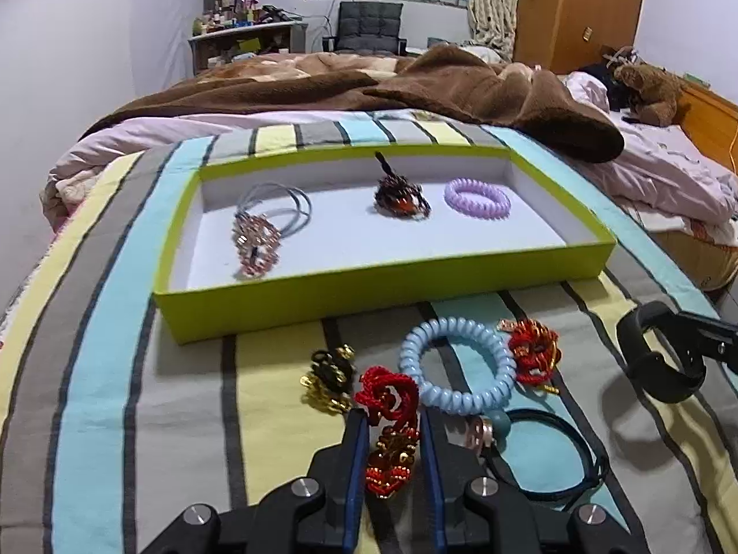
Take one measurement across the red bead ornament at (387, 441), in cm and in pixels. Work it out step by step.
Physical span ≈ 4.6 cm
Endpoints: (385, 368), (389, 497)
Span in the image = √((389 - 385)² + (497 - 368)²) = 129 px
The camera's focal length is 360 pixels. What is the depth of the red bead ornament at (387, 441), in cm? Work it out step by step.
Distance from the camera = focal length × physical span / span in the image = 360 × 4.6 / 129 = 12.8 cm
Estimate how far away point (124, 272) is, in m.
0.190
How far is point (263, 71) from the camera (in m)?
0.786
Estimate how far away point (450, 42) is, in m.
1.962
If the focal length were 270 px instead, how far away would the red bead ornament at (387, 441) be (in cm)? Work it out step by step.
Distance from the camera = focal length × physical span / span in the image = 270 × 4.6 / 129 = 9.6 cm
